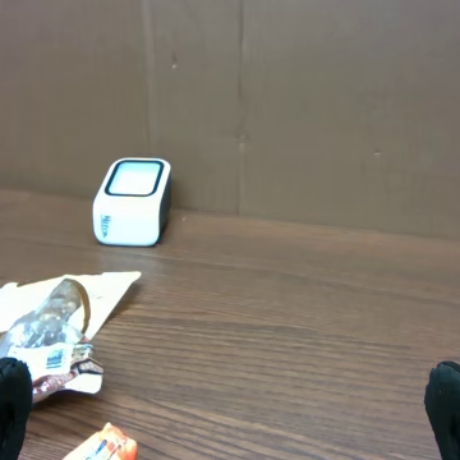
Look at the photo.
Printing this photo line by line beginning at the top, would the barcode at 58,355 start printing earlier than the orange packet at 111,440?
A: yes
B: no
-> A
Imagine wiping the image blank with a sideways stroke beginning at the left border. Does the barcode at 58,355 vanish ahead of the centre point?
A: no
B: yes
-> B
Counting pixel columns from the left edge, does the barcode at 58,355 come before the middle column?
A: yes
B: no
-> A
